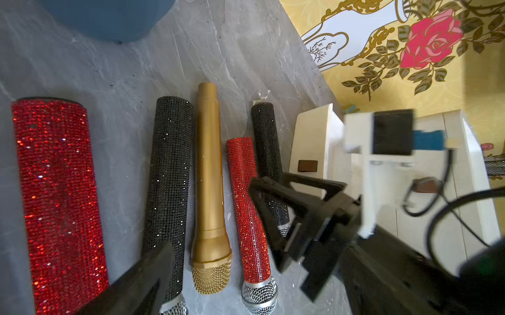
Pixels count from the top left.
Left or right: where is the gold mic relative to the jaws? Left.
Determine the axial distance between the fingertips and the gold mic. Round it. 12 centimetres.
